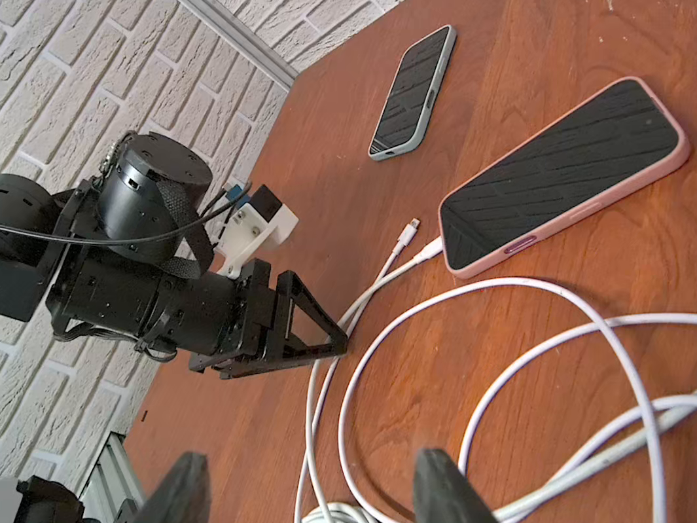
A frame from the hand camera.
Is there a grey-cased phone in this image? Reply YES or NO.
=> YES
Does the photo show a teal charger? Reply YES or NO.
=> NO
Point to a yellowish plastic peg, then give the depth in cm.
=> This image doesn't seem to have a yellowish plastic peg in it.
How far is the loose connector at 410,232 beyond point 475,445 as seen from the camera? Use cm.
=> about 12.1 cm
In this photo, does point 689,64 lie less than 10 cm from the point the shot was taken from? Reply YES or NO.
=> NO
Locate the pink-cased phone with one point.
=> 566,173
